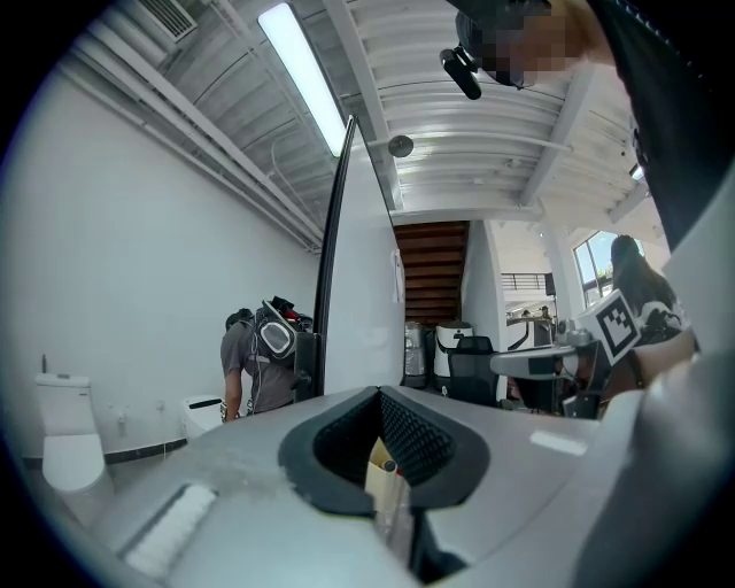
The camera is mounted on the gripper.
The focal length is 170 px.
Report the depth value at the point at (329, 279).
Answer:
Somewhere near 24.4 centimeters.
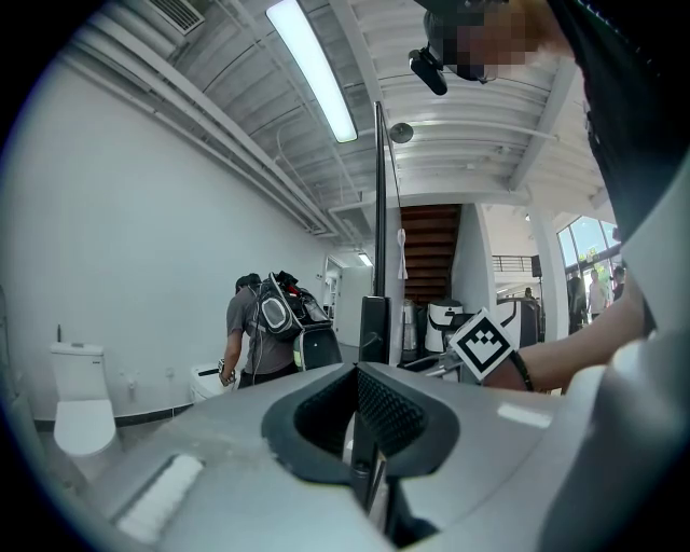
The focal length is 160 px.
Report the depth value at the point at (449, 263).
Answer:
Somewhere near 293.3 centimeters.
